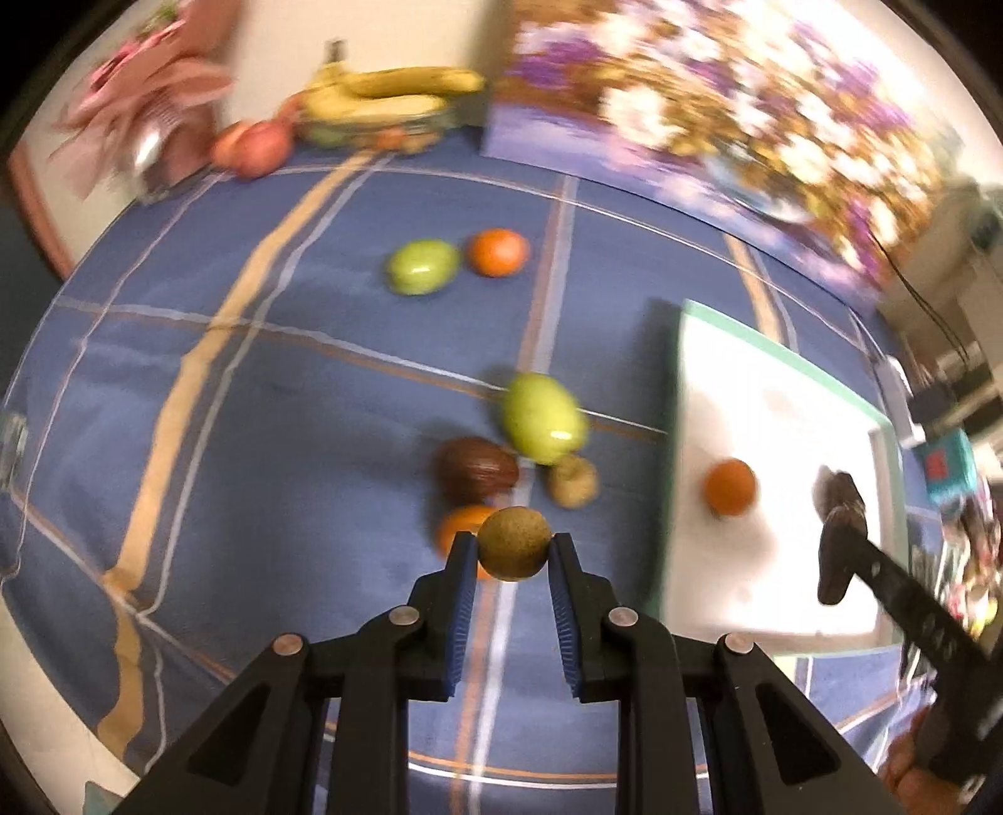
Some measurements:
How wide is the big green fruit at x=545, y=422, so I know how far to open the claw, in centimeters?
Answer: About 3.9 cm.
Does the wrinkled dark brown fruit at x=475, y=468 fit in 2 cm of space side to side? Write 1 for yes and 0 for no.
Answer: 0
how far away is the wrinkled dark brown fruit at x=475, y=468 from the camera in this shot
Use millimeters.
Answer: About 179 mm.
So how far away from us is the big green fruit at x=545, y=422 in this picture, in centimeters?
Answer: About 18.8 cm.
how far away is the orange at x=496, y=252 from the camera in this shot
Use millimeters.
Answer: About 242 mm.
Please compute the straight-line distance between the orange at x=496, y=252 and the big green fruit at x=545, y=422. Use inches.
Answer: About 5.3 in.
